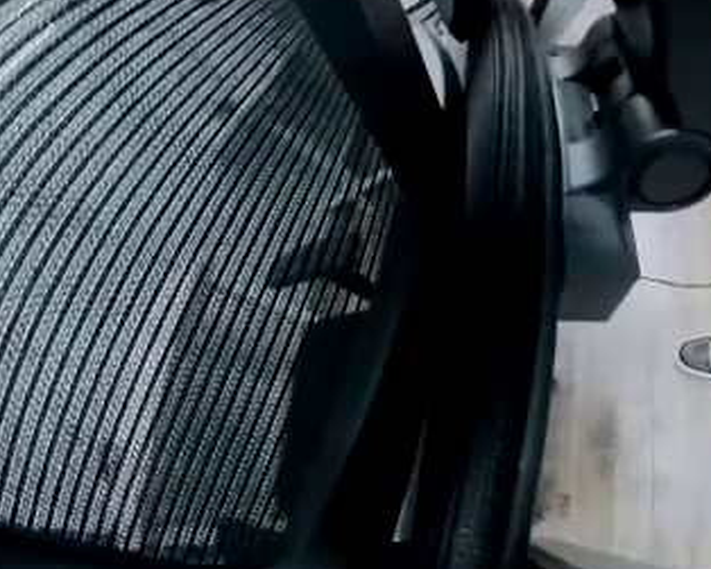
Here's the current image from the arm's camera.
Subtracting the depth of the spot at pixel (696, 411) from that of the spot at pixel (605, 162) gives -39 cm.
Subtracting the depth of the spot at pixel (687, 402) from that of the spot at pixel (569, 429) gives 19 cm.
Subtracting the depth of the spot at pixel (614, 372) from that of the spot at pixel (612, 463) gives -11 cm.
